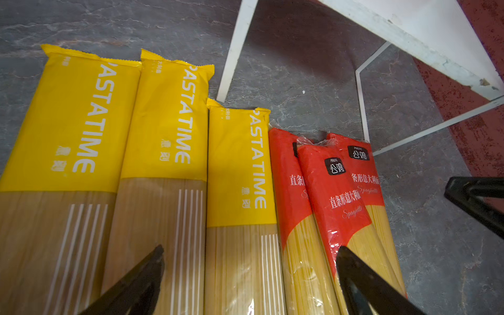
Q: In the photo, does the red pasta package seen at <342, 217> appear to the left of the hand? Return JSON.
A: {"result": false}
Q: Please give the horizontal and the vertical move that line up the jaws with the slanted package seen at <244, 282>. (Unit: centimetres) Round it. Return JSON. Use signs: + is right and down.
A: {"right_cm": -1, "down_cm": 9}
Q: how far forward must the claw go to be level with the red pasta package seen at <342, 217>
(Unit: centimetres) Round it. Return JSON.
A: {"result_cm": 9}
